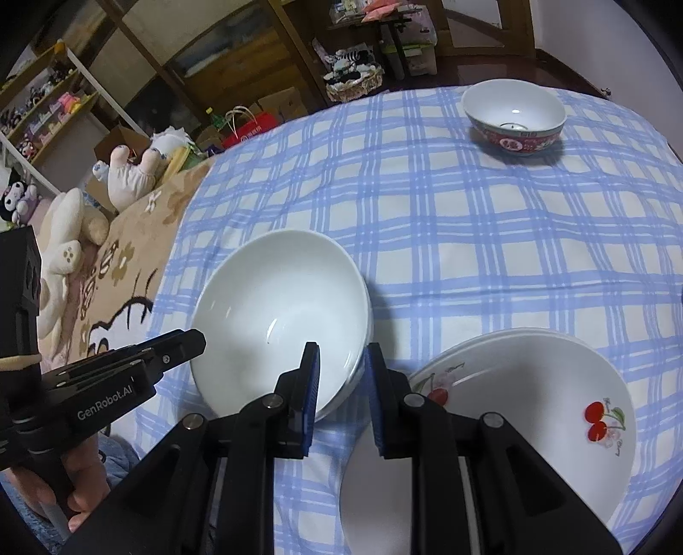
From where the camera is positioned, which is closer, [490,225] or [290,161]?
[490,225]

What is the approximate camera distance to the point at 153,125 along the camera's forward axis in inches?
47.97

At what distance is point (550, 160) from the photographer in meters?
0.180

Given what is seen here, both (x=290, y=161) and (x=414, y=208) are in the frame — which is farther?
(x=290, y=161)

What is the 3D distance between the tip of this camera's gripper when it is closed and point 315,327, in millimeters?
60

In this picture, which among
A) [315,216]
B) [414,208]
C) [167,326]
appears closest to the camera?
[414,208]

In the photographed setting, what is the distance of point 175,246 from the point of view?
1.149 ft

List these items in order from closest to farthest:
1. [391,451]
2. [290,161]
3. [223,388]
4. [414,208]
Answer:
1. [391,451]
2. [223,388]
3. [414,208]
4. [290,161]

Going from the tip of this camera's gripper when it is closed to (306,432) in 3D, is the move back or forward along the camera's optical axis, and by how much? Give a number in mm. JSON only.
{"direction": "back", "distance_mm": 59}

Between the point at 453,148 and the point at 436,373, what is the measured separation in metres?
0.220

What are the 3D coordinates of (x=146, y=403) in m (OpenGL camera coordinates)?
(-0.256, -0.158, -0.250)

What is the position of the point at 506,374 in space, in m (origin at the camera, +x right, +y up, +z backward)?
(0.094, -0.051, -0.122)

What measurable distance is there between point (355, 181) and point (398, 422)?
0.234 metres

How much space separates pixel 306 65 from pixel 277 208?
1140 mm

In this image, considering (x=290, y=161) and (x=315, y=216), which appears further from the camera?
(x=290, y=161)

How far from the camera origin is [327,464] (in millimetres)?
156

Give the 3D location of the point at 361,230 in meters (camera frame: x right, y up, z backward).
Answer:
(0.018, 0.046, -0.227)

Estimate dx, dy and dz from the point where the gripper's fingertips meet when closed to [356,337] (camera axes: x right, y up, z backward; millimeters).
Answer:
(8, 4, -29)

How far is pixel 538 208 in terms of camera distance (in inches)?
6.52

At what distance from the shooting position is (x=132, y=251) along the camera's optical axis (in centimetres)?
45.8

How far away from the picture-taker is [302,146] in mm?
333

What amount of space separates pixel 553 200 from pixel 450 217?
0.331 ft

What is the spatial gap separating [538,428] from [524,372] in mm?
42

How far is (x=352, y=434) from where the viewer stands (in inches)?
6.39

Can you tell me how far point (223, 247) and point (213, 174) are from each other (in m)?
0.211

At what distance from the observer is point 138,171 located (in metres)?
0.620

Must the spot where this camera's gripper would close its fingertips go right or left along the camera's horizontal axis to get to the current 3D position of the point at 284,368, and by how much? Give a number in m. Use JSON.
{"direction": "left", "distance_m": 0.042}
